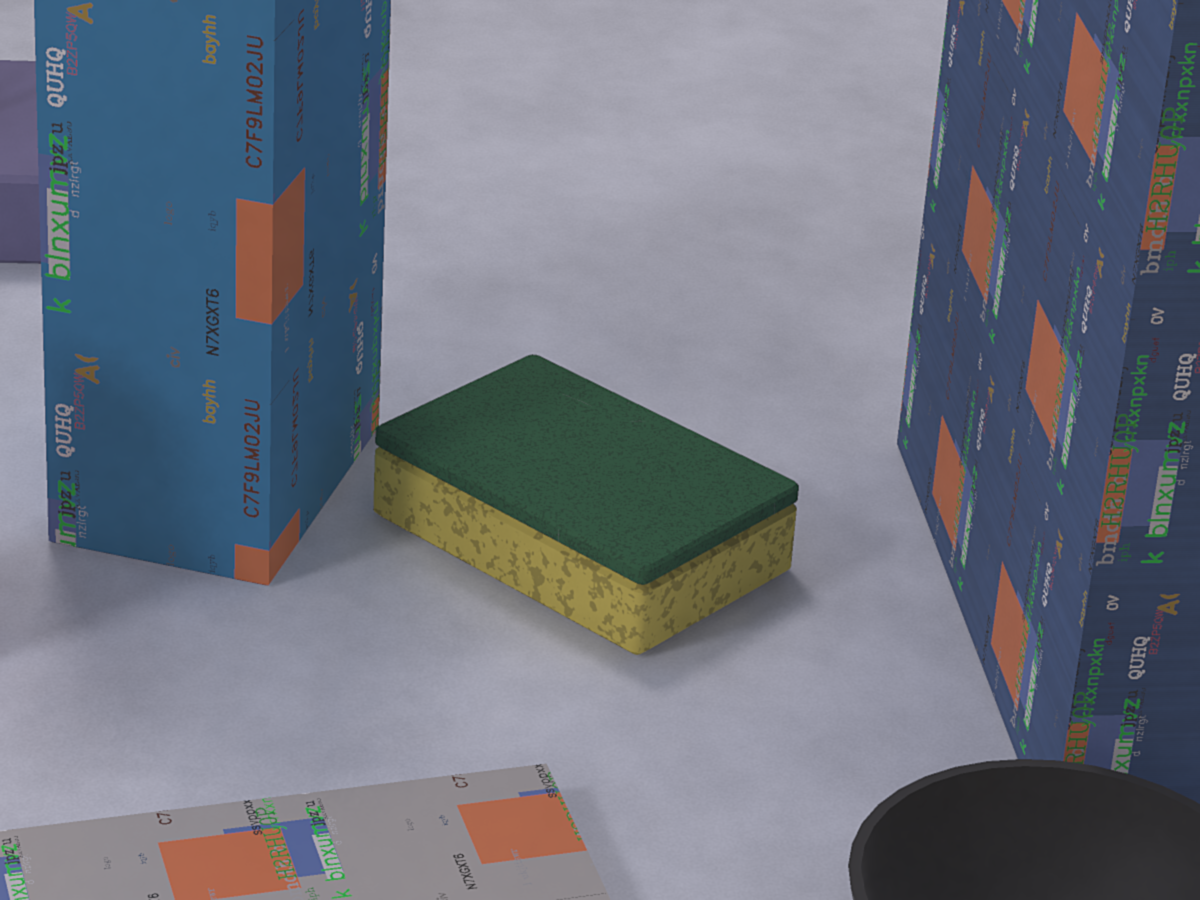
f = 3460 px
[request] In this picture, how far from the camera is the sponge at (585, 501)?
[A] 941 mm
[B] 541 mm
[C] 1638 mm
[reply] A
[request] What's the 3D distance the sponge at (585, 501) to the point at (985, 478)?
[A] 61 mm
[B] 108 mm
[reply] B
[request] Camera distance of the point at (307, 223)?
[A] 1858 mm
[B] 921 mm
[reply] B
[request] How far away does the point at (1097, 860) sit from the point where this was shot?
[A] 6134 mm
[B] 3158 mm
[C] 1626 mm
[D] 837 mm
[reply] D
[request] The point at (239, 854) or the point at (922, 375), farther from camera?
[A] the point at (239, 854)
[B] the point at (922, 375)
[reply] B
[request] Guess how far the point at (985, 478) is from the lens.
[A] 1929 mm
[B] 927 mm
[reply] B
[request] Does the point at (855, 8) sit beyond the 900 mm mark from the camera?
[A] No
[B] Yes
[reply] B
